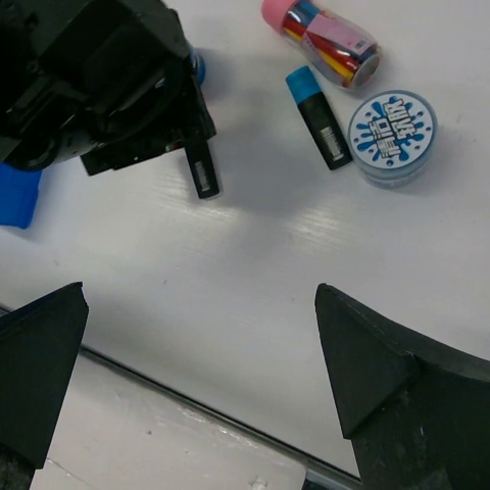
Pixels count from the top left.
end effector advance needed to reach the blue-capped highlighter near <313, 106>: 26.4cm.
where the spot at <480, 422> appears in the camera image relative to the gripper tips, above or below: Below.
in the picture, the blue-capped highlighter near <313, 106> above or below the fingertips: Above.
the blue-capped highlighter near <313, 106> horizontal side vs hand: Right.
